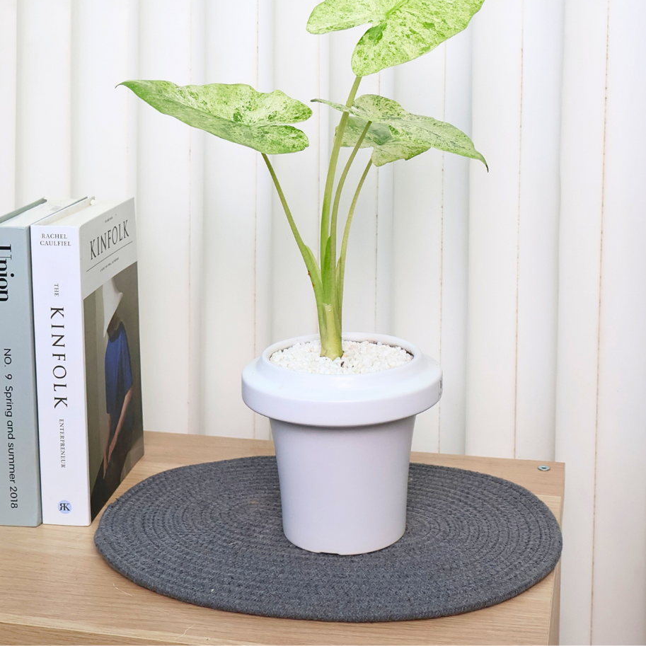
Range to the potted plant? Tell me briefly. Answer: It's about 101 cm away.
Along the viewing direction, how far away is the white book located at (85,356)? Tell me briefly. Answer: The camera is 106 cm from the white book located at (85,356).
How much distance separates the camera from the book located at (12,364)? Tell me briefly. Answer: The depth is 105 cm.
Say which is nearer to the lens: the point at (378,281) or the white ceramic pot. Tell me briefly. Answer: It's the white ceramic pot.
